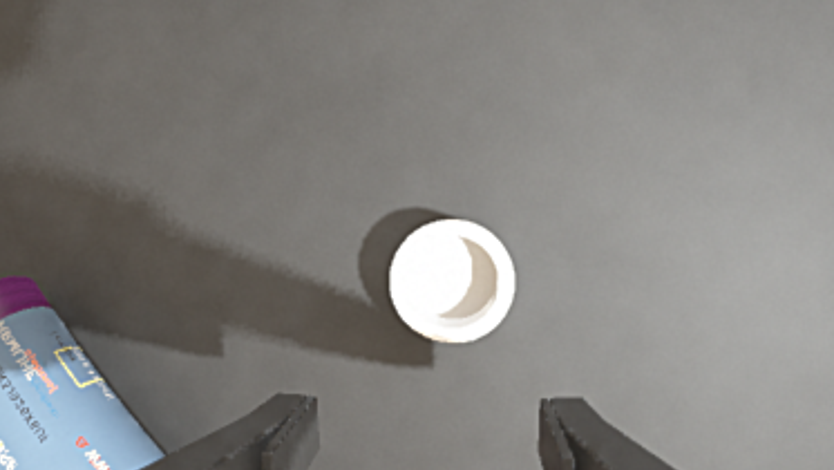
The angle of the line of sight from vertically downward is 7°.
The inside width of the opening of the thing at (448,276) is 0.030 m.
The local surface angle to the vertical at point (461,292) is 90°.
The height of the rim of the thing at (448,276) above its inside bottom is 0.013 m.
